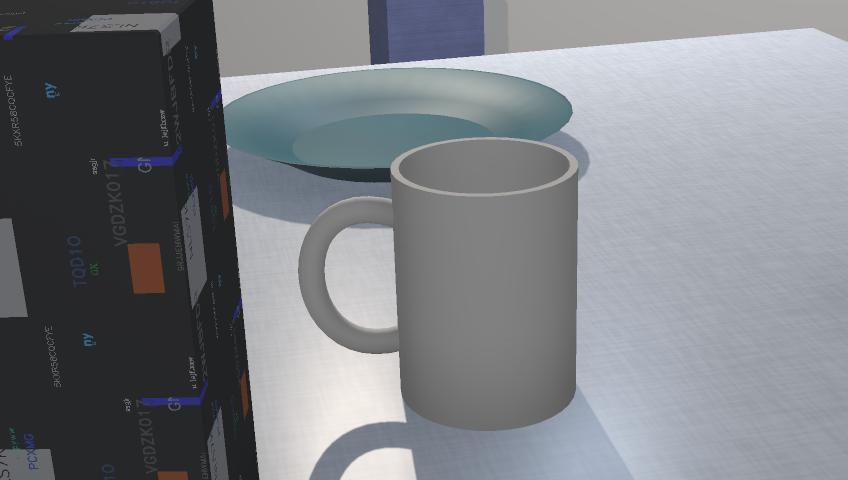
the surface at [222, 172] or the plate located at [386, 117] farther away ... the plate located at [386, 117]
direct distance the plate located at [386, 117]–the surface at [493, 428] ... 41.0 centimeters
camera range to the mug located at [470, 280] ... 43.9 centimeters
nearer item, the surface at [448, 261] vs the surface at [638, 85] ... the surface at [448, 261]
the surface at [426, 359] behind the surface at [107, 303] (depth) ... 13.0 centimeters
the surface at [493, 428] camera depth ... 46.0 centimeters
